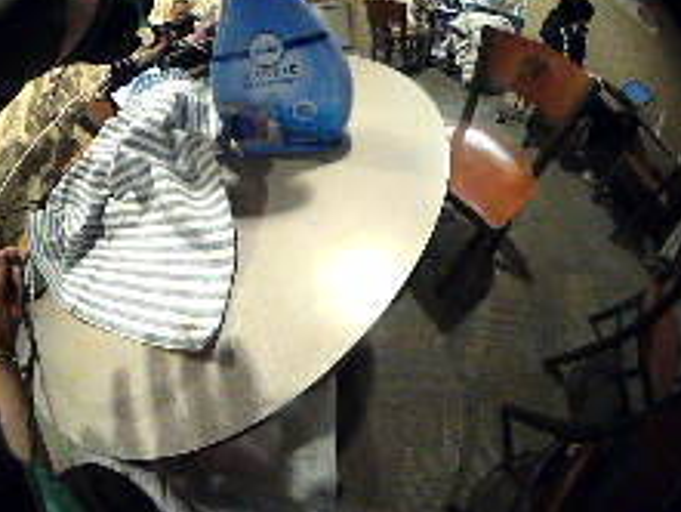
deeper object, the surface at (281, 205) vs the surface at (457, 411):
the surface at (457, 411)
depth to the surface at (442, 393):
72.6 cm
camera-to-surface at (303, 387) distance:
10.1 cm
